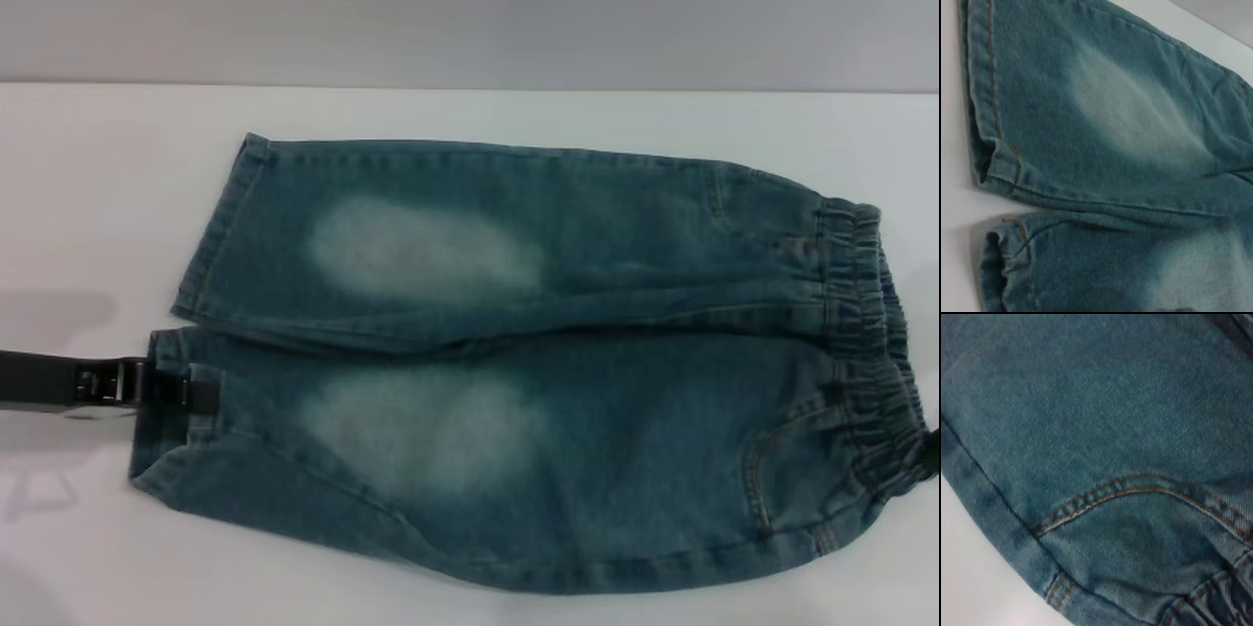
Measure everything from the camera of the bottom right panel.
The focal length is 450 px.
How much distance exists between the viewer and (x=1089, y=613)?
23.5 centimetres

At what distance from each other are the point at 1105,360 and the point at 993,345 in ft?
0.243

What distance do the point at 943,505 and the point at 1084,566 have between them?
3.76 inches

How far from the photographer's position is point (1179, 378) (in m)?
0.253

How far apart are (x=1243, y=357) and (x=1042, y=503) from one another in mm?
139

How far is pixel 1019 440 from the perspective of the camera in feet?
0.854

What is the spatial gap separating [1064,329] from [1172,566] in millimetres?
156

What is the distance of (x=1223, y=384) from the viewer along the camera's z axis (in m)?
0.248

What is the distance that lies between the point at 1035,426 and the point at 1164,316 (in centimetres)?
10.1

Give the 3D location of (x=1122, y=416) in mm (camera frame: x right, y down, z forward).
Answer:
(14, -30, 253)

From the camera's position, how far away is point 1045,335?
28.0 centimetres

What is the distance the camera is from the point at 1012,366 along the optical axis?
278mm

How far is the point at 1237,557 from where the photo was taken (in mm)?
225

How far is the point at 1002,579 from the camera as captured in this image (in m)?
0.253

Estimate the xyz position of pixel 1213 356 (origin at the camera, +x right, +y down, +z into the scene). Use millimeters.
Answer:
(66, -65, 254)

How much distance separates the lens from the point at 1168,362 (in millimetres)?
258

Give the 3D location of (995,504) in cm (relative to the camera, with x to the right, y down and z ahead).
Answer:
(-5.8, 2.0, 25.9)

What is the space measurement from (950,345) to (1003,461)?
0.302 feet
